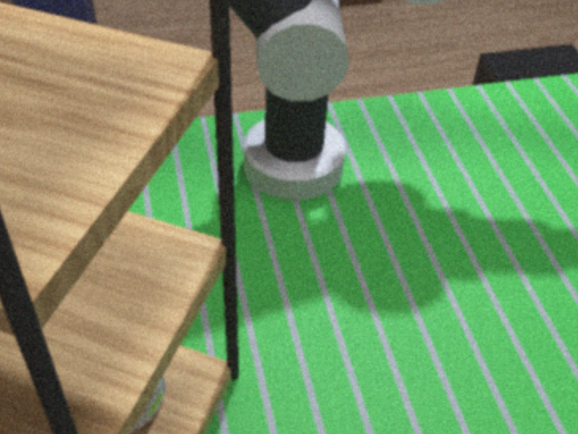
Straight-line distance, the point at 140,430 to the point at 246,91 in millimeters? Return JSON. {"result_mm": 1669}
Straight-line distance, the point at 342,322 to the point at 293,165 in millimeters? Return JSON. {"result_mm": 177}
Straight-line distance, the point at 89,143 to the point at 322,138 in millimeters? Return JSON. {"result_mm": 436}
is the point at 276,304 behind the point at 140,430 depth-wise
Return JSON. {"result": true}
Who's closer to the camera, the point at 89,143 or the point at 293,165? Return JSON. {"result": "point at 89,143"}
